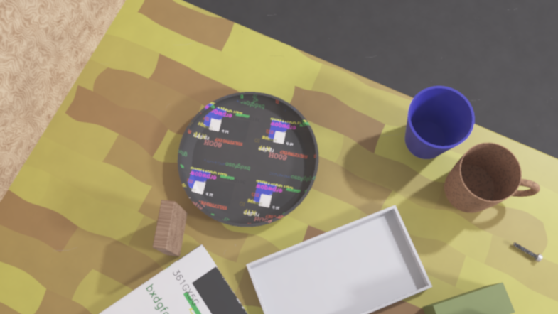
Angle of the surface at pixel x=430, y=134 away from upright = 90°
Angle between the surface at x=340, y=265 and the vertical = 90°
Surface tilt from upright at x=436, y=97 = 8°
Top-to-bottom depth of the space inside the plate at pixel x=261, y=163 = 2 centimeters
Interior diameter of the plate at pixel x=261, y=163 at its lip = 19 centimeters
